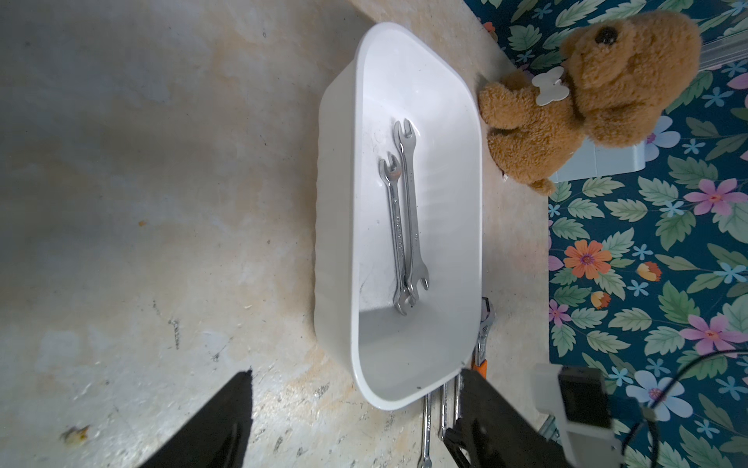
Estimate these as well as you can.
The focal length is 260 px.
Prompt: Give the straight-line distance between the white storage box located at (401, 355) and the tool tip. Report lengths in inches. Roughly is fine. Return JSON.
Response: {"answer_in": 6}

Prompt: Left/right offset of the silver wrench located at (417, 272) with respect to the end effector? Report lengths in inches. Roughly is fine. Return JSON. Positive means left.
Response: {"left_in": -2}

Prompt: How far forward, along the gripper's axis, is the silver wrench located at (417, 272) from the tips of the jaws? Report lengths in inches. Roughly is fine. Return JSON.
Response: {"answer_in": 6}

